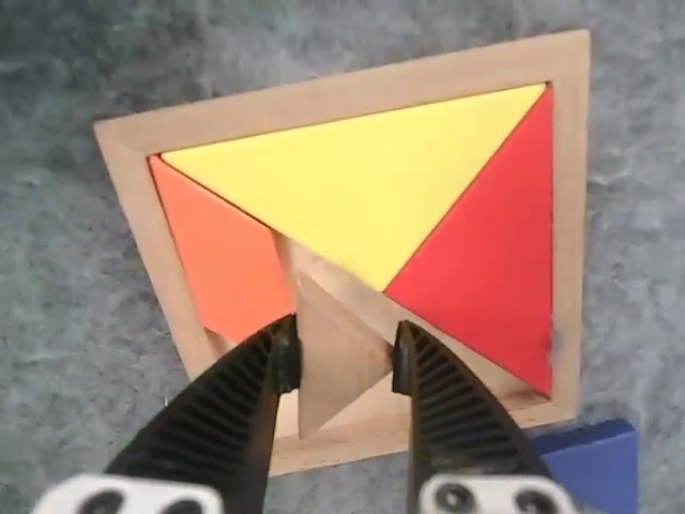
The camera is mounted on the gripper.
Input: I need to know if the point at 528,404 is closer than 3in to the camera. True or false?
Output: False.
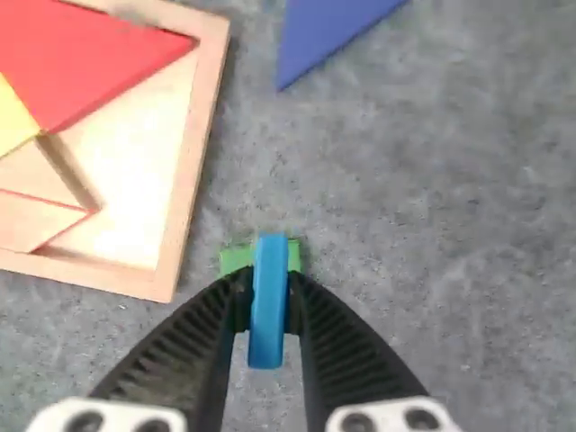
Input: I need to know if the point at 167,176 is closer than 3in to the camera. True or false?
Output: False.
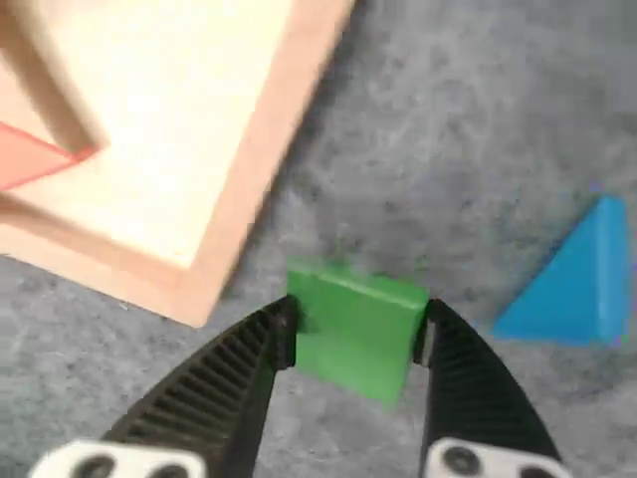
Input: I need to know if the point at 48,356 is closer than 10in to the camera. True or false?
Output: True.
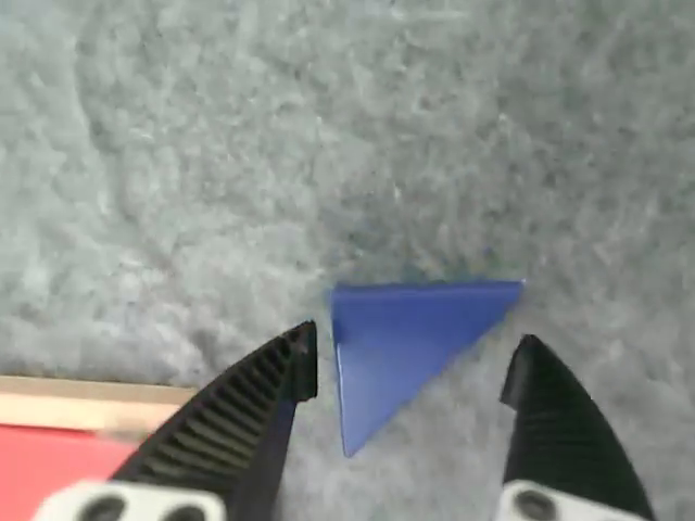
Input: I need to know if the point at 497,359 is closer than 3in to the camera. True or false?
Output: False.
